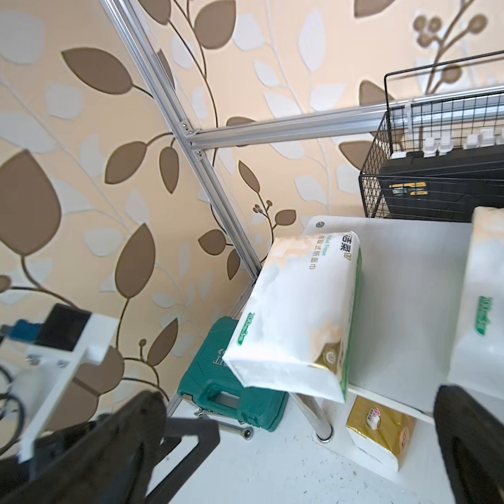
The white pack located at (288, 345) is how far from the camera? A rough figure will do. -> Around 20 centimetres.
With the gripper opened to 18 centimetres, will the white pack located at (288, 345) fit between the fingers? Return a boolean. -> True
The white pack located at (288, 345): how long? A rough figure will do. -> Around 13 centimetres.
